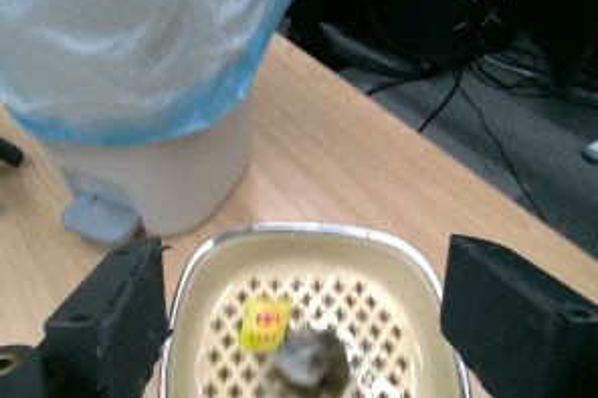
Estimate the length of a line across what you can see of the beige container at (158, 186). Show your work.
Physical span ≈ 16.5 cm
Edges: (73, 196), (247, 158)
Span in pixels = sqrt((247 - 73)^2 + (196 - 158)^2) = 178 px
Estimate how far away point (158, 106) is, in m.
0.280
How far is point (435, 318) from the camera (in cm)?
22.9
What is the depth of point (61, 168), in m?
0.373
